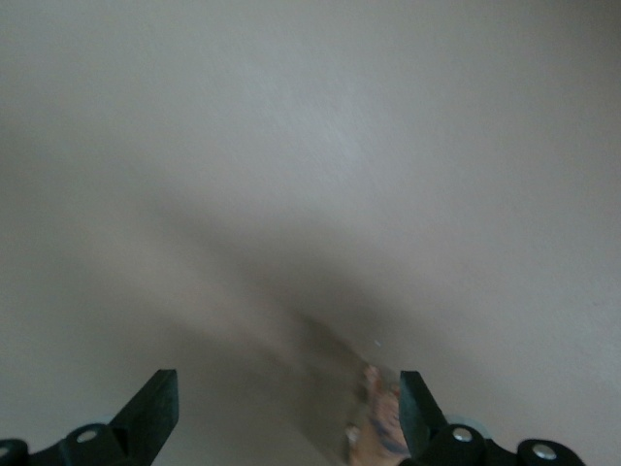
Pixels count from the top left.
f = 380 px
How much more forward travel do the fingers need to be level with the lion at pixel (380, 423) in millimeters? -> 76
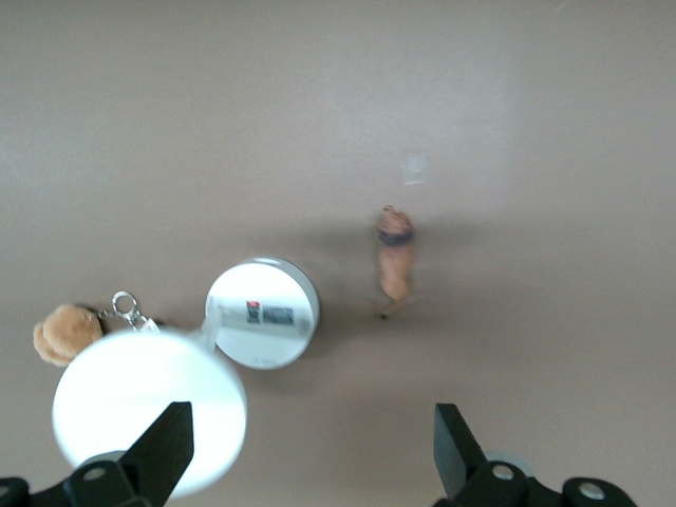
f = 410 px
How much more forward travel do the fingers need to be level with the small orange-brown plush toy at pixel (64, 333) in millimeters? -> 289
